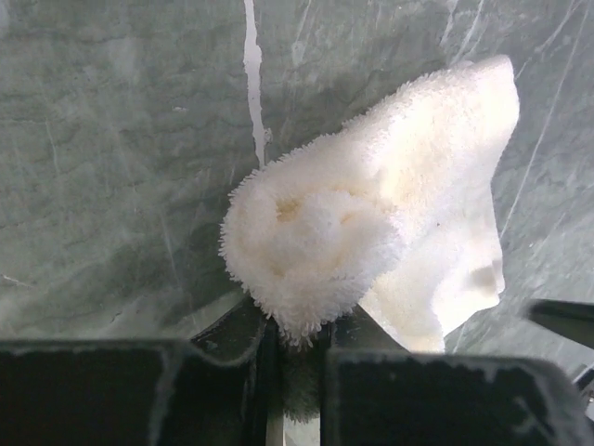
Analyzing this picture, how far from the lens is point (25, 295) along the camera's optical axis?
11.5 centimetres

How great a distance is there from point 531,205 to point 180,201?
0.235 m

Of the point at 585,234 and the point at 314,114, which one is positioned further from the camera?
the point at 585,234

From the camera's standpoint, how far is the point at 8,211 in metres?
0.107

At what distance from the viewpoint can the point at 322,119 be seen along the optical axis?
0.148m

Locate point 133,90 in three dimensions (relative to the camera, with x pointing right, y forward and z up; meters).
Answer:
(-0.044, 0.112, 0.036)

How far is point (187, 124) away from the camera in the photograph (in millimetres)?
123

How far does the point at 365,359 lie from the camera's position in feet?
0.109

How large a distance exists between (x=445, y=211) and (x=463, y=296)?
6.8cm

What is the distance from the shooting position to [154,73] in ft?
0.373

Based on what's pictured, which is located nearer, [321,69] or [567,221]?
[321,69]

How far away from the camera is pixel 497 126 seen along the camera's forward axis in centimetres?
14.0

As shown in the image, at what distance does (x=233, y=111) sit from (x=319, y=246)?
0.053m

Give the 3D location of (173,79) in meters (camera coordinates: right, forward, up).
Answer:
(-0.035, 0.117, 0.041)

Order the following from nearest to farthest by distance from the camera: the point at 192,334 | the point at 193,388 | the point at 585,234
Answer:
the point at 193,388 → the point at 192,334 → the point at 585,234

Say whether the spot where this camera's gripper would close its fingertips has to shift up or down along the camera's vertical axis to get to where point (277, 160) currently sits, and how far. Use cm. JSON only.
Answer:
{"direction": "up", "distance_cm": 4.1}

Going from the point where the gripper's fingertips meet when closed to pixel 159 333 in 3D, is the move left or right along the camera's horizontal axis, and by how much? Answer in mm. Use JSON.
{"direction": "left", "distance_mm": 52}

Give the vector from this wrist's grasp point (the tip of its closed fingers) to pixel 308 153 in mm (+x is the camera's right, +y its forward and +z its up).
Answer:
(-1, -16, 41)

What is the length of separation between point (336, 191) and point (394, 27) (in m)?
0.076

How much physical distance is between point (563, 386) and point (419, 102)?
0.377 ft

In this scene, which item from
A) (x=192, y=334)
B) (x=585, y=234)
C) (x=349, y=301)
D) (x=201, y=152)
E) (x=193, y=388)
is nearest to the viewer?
(x=193, y=388)

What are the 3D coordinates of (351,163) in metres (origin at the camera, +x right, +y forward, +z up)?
(0.018, 0.129, 0.019)

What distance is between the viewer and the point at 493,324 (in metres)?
0.287

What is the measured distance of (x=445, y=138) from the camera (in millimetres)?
136

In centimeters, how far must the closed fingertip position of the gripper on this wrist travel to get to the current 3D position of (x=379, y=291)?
3.6

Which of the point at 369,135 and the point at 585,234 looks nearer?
the point at 369,135

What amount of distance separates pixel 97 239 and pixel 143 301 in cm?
2.6
